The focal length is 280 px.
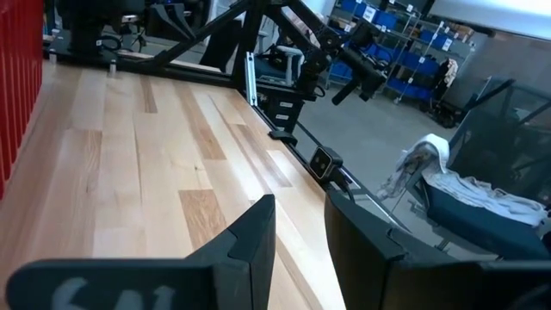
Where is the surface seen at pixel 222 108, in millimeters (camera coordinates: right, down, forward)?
(-130, -117, 658)

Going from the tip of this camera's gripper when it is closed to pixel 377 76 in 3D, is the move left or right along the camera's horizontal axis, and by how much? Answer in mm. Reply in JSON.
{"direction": "right", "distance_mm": 272}

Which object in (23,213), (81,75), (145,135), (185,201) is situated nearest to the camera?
(23,213)

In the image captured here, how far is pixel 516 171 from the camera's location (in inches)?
57.10

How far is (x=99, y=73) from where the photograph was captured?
603mm

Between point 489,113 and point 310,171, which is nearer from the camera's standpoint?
point 310,171

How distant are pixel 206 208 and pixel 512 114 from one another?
178.8 centimetres

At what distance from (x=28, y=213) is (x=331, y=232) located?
314mm

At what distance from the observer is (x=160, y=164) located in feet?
1.314

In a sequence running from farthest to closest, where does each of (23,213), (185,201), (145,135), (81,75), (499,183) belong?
(499,183), (81,75), (145,135), (185,201), (23,213)

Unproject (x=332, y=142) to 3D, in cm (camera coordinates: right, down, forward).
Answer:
(63.7, -17.3, 321.5)

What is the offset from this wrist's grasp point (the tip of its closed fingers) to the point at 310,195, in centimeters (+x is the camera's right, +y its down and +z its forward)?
(4.3, 4.3, 34.3)

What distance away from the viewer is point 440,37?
17.657ft

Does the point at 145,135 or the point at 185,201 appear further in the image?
the point at 145,135

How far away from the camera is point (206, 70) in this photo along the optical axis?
80.9 cm

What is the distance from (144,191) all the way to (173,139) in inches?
5.75

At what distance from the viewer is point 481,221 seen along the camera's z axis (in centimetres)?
121.7

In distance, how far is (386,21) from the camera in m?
5.384

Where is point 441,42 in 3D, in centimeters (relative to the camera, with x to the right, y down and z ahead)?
(320.0, -224.3, 538.3)

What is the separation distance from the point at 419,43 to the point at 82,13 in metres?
6.216

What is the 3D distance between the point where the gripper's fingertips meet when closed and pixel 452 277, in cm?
7.1

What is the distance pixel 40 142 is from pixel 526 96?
2.000 m

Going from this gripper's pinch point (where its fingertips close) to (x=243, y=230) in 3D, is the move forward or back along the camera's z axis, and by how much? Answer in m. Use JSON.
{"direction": "back", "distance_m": 0.037}

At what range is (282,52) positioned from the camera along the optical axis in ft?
8.638

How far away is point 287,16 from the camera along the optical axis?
0.857m

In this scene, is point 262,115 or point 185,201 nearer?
point 185,201

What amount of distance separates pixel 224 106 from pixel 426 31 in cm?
613.2
